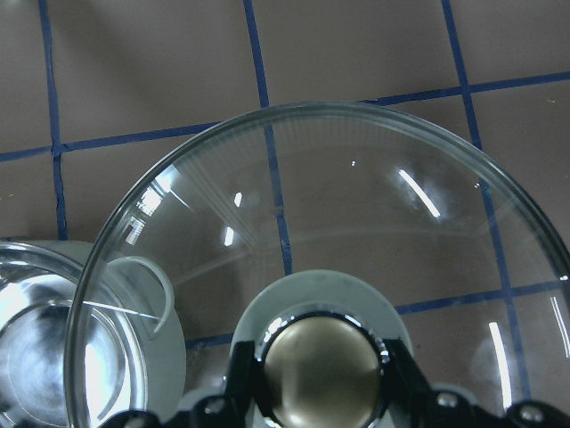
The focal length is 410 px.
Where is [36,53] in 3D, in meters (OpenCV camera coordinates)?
(-0.291, -0.186, 0.480)

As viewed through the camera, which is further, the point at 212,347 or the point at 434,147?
the point at 212,347

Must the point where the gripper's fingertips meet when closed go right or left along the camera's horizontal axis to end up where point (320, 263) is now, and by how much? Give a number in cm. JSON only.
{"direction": "right", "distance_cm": 2.5}

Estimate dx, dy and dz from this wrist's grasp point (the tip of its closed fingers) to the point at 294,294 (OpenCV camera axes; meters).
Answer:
(-0.009, -0.026, 0.004)

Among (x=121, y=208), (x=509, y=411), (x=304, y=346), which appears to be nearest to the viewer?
(x=509, y=411)

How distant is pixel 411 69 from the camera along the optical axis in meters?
0.484

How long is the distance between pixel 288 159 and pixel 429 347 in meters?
0.254

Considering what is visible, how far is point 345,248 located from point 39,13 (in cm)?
45.0

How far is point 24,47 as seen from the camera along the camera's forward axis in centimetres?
48.0

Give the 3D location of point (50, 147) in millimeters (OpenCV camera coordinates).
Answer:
(-268, -75, 468)

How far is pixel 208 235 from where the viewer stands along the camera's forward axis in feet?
1.421

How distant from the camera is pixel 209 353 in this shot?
0.444 meters

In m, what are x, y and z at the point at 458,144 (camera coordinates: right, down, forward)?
(0.085, -0.035, 0.205)

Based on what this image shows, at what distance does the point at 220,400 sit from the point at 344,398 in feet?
0.141

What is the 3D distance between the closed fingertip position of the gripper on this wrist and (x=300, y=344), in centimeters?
2.7

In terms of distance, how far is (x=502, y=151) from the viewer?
475 millimetres

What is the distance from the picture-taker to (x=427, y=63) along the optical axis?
48.6 centimetres

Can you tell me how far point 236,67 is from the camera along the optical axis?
0.481m

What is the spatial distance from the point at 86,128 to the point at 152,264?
0.696ft

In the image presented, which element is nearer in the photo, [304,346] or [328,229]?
[304,346]

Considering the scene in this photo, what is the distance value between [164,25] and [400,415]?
0.489m

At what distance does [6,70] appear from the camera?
0.477m

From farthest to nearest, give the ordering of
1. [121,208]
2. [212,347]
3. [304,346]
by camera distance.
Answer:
[212,347]
[121,208]
[304,346]

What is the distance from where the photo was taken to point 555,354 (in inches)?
17.62

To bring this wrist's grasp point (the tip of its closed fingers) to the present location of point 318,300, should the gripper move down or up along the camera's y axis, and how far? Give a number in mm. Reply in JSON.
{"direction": "up", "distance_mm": 24}

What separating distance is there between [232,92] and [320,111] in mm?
284
